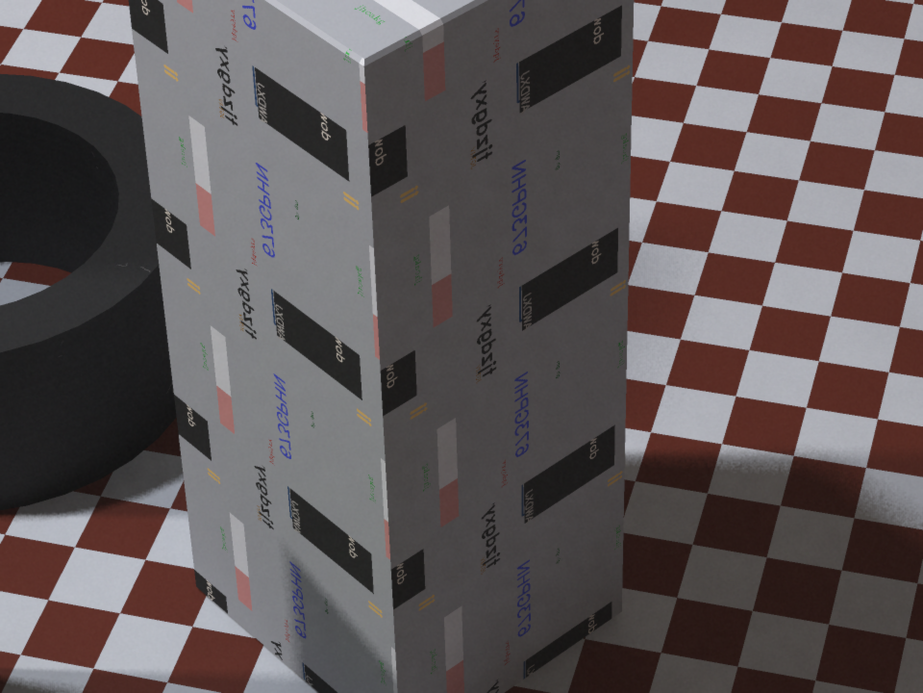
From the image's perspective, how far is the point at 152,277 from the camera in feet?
2.27

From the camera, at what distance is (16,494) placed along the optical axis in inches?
27.50

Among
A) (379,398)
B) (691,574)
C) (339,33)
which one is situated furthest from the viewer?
(691,574)

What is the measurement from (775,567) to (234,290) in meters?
0.16

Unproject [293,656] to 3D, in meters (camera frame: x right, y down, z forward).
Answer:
(-0.037, 0.068, 0.656)

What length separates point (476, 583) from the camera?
62.4cm

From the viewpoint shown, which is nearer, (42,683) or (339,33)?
(339,33)

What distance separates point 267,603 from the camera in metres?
0.65

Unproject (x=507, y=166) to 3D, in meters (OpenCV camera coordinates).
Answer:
(0.009, -0.033, 0.560)

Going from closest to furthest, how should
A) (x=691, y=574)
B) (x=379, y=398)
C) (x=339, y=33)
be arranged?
1. (x=339, y=33)
2. (x=379, y=398)
3. (x=691, y=574)

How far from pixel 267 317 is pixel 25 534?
0.432ft

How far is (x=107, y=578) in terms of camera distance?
2.242ft

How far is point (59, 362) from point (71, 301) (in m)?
0.01

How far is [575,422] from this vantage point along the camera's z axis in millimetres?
619

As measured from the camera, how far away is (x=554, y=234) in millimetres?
581

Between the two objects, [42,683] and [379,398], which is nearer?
[379,398]

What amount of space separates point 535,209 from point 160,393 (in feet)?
0.55

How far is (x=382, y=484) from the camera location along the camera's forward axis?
586 mm

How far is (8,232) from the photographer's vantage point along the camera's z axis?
76.2 cm

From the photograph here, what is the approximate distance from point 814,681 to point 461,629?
0.271 ft

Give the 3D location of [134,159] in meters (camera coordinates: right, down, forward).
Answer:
(-0.079, -0.045, 0.721)

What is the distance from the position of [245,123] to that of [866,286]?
242 millimetres

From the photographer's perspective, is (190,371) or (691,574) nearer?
(190,371)
